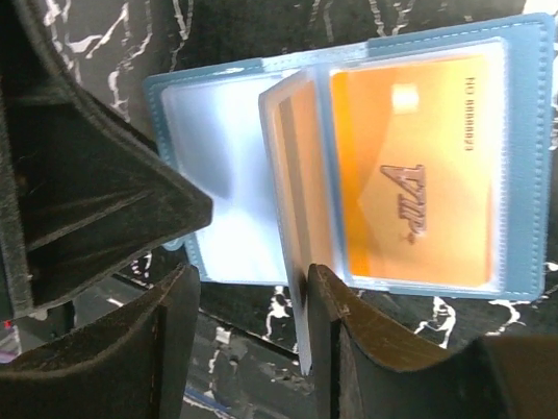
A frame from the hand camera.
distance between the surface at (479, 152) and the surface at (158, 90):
0.133 m
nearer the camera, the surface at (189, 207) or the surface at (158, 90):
the surface at (189, 207)
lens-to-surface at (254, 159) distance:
0.190 m
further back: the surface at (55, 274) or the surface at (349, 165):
the surface at (349, 165)
